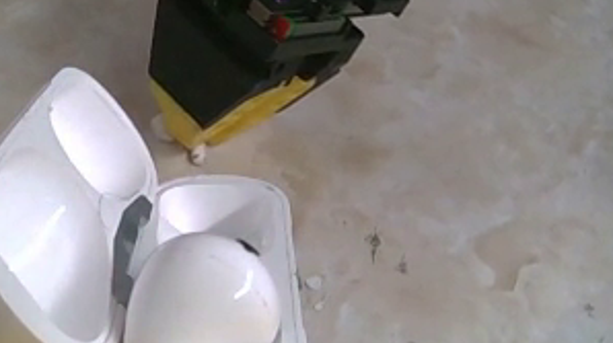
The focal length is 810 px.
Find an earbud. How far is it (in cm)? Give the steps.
Location: (204, 302)
Opposite edges: (126, 320), (278, 320)
Size in the image = 278 - 126 = 152 px
Real size ~ 1.5 cm
Distance from the camera = focal length * real size / size in the image = 810 * 1.5 / 152 = 8.0 cm
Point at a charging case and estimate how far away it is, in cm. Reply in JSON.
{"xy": [31, 253], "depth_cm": 7.9}
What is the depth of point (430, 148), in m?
0.41
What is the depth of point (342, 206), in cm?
37.0
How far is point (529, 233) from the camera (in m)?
0.38
